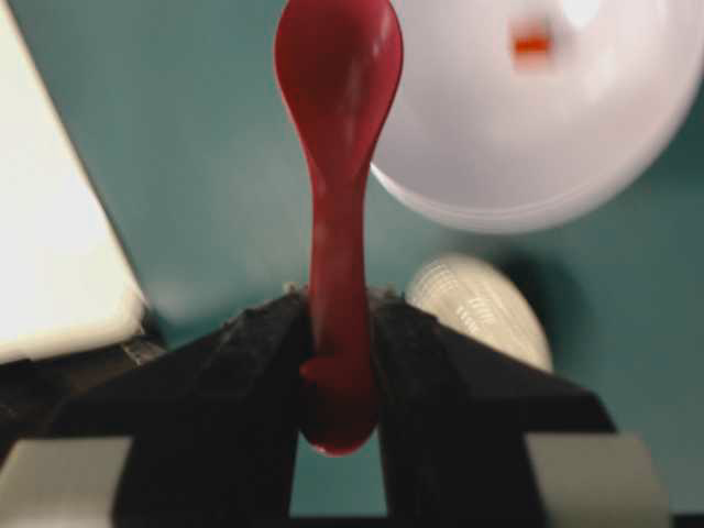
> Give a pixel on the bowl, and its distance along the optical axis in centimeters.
528,154, 33.0 cm
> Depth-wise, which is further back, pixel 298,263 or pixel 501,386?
Pixel 298,263 is the more distant one.
